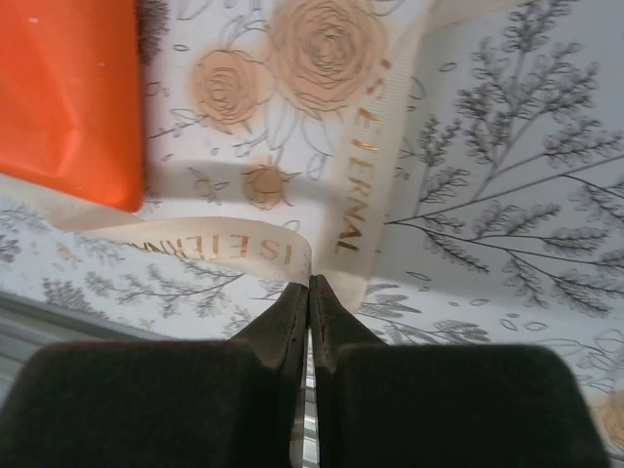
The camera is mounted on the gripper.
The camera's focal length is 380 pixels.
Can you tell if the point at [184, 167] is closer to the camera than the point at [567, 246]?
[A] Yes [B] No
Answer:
B
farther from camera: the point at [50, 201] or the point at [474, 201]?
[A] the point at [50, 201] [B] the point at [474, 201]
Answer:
A
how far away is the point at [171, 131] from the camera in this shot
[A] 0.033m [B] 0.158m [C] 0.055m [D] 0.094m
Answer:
B
